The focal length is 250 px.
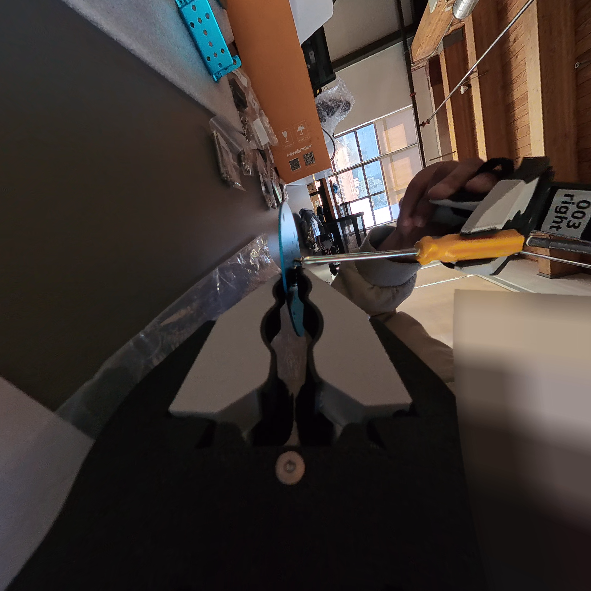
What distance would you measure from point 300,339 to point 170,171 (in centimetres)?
22.8

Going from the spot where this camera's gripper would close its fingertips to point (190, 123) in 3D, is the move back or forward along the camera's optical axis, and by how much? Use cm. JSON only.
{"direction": "forward", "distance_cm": 2.9}

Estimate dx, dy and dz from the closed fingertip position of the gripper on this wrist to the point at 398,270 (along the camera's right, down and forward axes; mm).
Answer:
(139, -20, 184)

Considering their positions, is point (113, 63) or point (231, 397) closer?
point (231, 397)

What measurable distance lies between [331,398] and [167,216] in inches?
4.99

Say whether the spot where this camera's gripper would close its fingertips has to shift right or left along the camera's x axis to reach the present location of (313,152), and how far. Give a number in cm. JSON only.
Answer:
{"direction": "right", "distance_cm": 2.8}

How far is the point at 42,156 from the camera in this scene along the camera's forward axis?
84mm

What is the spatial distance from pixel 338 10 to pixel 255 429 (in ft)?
24.415

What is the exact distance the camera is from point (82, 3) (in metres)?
0.111

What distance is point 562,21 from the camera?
98.67 inches

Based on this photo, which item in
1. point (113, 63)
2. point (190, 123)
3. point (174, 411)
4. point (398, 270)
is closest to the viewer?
point (174, 411)

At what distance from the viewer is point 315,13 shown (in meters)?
0.560

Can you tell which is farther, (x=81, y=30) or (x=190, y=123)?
(x=190, y=123)

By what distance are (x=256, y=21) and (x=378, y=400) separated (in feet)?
1.594

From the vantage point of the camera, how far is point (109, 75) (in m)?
0.119

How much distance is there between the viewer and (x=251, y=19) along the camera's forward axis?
1.098ft

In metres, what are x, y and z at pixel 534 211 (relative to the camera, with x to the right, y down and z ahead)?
(0.214, -0.076, 0.222)

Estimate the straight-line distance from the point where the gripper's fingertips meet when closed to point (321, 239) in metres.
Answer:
0.482

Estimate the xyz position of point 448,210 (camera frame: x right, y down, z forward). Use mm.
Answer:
(143, -80, 232)

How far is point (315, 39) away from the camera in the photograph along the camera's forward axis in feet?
5.609

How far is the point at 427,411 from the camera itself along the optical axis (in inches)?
2.53

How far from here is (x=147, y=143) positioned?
0.134 m

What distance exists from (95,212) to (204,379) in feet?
0.266

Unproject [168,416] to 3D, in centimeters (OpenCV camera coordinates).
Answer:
(-3.2, 3.1, 6.3)

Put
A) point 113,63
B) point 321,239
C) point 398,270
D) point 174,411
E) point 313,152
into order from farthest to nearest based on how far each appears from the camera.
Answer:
1. point 321,239
2. point 313,152
3. point 398,270
4. point 113,63
5. point 174,411

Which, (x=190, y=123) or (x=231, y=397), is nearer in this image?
(x=231, y=397)
